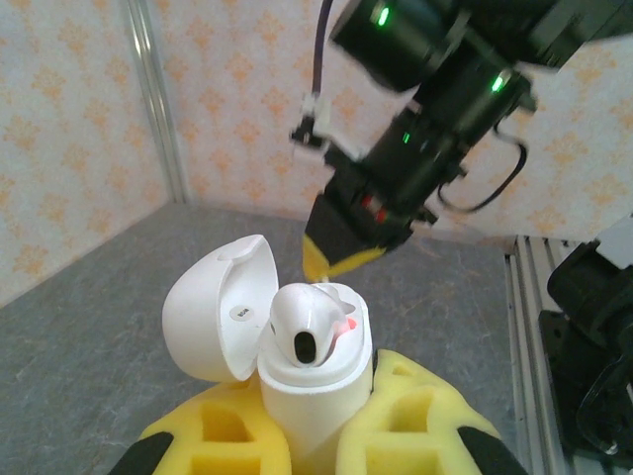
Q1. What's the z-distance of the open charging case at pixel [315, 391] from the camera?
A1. 62 mm

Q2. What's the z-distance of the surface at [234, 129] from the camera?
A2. 798 mm

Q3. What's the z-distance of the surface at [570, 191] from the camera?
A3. 631 mm

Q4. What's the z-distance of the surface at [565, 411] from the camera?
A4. 384 mm

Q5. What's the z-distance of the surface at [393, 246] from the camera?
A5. 309 mm

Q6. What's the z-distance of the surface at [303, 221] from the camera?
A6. 777 mm

